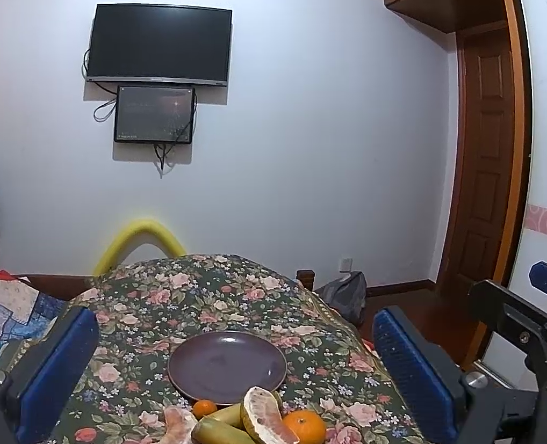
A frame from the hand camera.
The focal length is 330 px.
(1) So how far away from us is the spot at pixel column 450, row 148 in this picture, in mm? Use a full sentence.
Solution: The spot at pixel column 450, row 148 appears at a camera distance of 2205 mm.
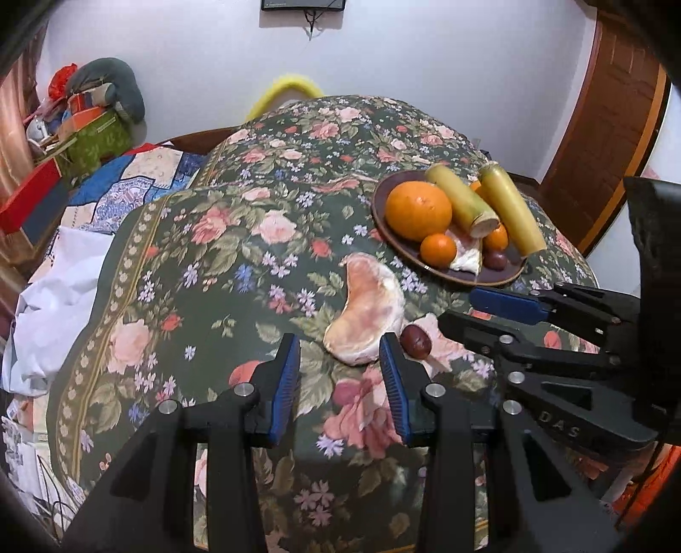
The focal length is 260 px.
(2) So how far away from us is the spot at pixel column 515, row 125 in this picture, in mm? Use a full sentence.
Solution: The spot at pixel column 515, row 125 appears at a camera distance of 1388 mm.
